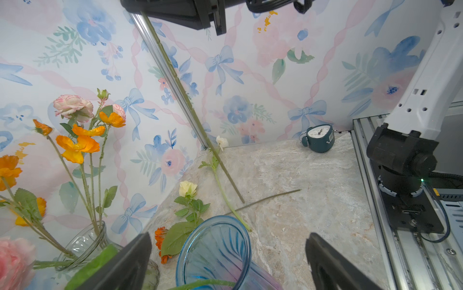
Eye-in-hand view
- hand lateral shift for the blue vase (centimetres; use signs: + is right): -1.8
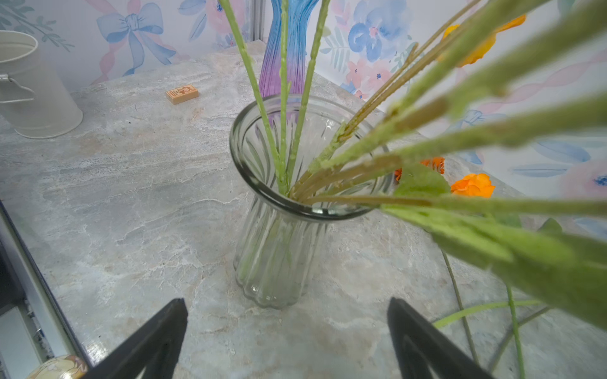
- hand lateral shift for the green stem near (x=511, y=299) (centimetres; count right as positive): +34.0
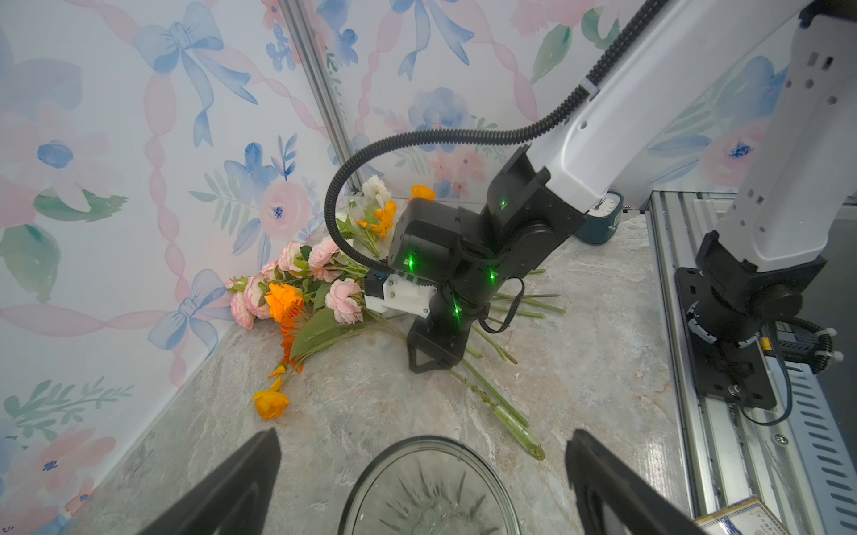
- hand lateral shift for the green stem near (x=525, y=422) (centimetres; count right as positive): +12.8
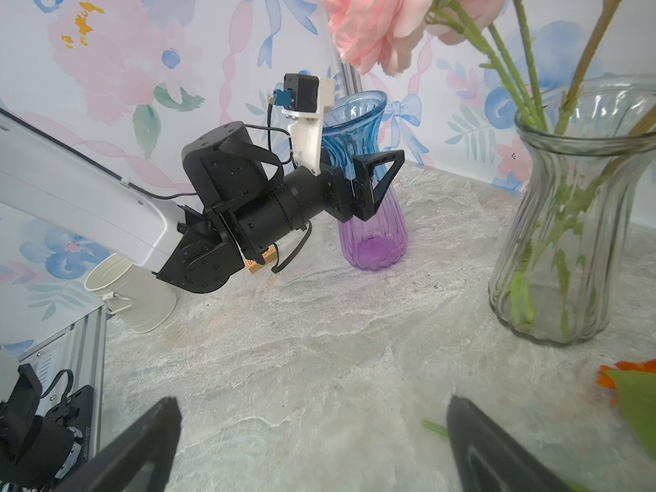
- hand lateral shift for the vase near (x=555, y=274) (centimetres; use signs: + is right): +22.2
